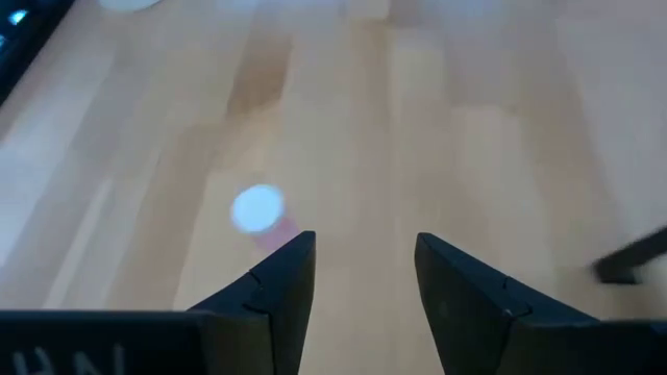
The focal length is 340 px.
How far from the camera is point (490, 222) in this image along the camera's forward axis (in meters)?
0.22

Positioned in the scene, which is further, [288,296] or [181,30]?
[181,30]

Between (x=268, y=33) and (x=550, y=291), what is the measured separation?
12.85 inches

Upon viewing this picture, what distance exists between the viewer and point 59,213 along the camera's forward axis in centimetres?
26.4

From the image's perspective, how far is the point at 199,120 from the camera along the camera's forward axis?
0.29 m

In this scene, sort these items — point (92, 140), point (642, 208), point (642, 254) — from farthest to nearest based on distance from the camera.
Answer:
1. point (92, 140)
2. point (642, 208)
3. point (642, 254)

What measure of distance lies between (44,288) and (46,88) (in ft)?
0.74

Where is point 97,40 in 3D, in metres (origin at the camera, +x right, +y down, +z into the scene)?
(-0.268, -0.169, 0.373)

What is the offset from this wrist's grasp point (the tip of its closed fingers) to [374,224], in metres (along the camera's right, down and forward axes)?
(0.015, 0.004, 0.118)

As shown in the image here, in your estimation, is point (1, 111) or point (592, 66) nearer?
point (592, 66)

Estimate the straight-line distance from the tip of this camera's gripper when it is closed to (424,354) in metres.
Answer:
0.11

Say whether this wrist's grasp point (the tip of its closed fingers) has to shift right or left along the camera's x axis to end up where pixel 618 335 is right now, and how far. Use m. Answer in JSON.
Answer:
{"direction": "right", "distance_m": 0.022}

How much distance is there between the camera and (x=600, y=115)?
0.25 metres

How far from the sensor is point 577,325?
0.144ft

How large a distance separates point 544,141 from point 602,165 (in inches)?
1.53

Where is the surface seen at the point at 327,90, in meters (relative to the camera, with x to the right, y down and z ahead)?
(-0.008, -0.087, 0.293)

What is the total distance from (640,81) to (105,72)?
48.0 cm

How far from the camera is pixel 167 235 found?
24.2 centimetres

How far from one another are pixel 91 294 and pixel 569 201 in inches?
12.81

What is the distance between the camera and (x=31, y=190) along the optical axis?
0.28m

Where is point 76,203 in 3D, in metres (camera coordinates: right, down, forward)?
(-0.208, 0.010, 0.267)

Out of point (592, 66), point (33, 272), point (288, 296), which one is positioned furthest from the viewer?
point (592, 66)

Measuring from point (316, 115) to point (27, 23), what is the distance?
36.5cm

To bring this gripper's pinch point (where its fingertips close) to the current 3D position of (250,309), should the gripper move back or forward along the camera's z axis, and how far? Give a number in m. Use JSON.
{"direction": "back", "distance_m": 0.050}

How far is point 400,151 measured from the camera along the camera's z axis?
0.25 metres

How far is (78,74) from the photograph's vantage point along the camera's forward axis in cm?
34.8

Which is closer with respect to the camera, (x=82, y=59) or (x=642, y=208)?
(x=642, y=208)
